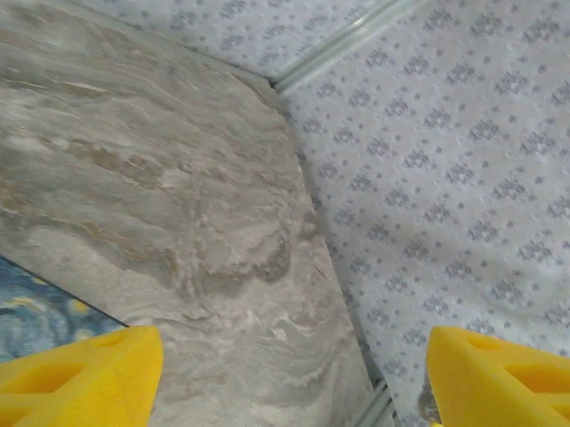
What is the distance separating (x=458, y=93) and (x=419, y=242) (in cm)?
29.6

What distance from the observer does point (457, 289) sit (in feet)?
2.225

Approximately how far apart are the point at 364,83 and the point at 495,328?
556mm

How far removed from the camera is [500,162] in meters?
0.625

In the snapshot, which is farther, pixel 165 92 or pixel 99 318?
pixel 165 92

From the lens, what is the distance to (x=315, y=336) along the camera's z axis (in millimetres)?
632

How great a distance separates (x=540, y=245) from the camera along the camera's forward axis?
599 mm

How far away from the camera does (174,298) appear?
0.437m

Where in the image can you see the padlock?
[428,406]

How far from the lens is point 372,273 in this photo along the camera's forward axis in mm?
777

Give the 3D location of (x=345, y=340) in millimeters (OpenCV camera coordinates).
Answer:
(112, 254, 700)

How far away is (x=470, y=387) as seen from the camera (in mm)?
71

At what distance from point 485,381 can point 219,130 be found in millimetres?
599

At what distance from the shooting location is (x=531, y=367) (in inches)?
2.70

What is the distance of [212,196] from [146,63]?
226 mm

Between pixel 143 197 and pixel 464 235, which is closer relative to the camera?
pixel 143 197

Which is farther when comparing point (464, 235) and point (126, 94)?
point (464, 235)

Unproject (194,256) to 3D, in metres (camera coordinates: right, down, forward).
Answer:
(-0.131, 0.059, 0.483)
